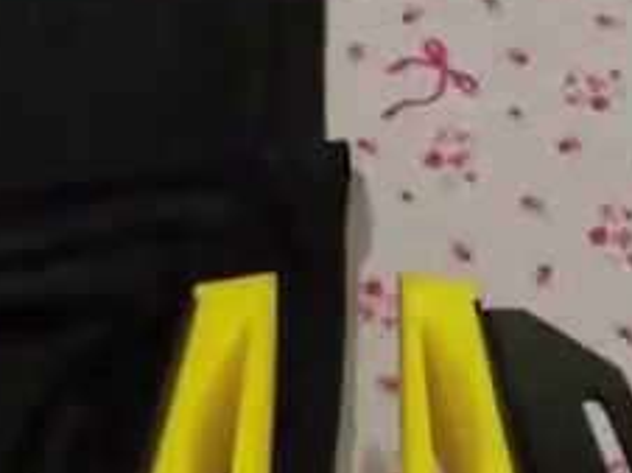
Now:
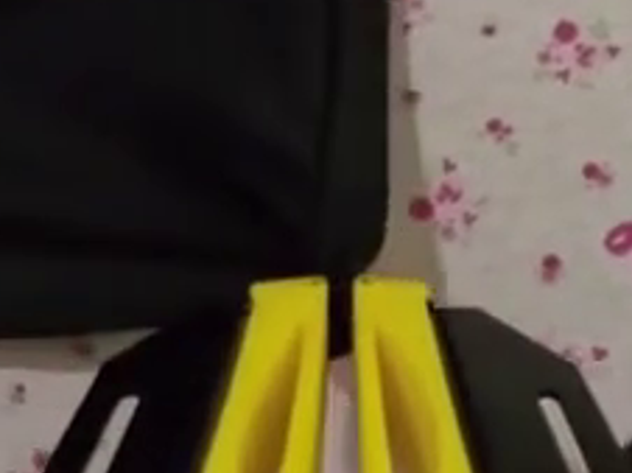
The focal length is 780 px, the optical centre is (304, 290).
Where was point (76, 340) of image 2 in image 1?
out of view
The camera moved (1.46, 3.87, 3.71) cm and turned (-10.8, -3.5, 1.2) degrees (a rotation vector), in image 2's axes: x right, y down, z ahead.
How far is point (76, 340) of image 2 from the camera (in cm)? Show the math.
Match in image 1: out of view, so can't triangulate
Depth ≈ 25.1 cm
